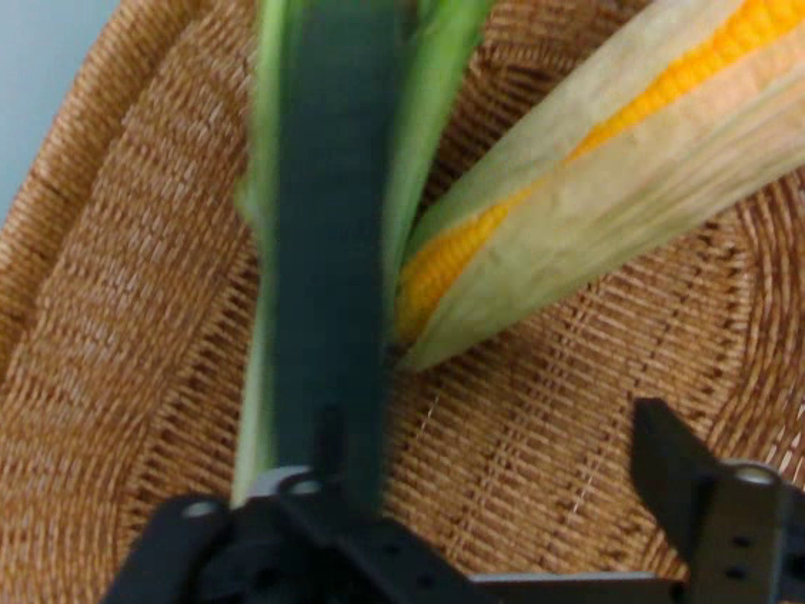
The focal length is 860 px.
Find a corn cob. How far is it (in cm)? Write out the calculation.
Location: (577, 186)
Edges: (551, 91), (644, 252)
Apparent span = sqrt((644 - 551)**2 + (252 - 91)**2) = 186 px
Actual span ~ 5.0 cm
Distance from the camera = focal length * actual span / apparent span = 860 * 5.0 / 186 = 23.1 cm
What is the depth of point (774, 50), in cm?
19.0
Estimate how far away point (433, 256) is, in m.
0.257
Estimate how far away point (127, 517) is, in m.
0.309
